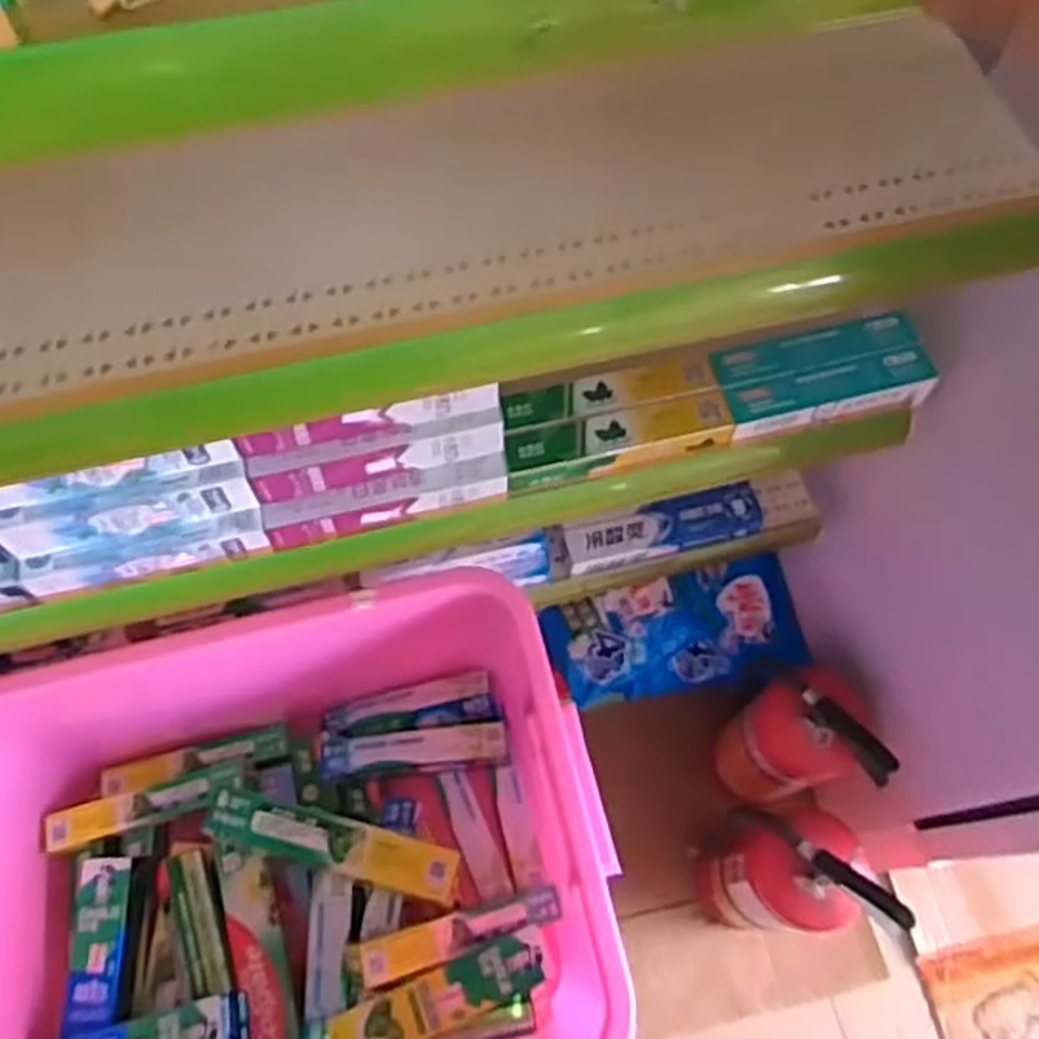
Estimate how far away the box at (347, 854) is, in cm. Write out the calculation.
Opposite edges: (212, 806), (459, 882)
Real span: about 23.4 cm
Span in the image = sqrt((459 - 212)^2 + (882 - 806)^2) = 258 px
Focal length: about 930 px
Depth = focal length * real span / span in the image = 930 * 23.4 / 258 = 84.3 cm
